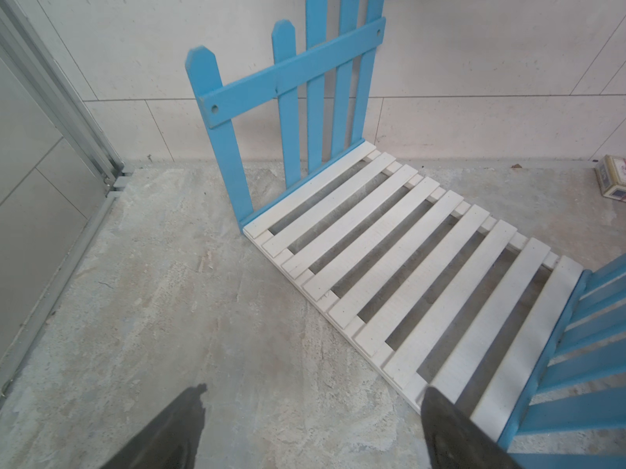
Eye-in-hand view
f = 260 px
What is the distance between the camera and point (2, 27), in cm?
About 26.9 centimeters.
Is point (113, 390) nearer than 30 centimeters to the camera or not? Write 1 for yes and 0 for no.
1
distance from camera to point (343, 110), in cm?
About 30.7 centimeters.
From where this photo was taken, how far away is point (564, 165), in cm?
About 35.8 centimeters.
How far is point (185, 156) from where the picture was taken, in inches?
About 15.8 inches.
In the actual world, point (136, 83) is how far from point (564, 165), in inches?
About 22.2 inches.
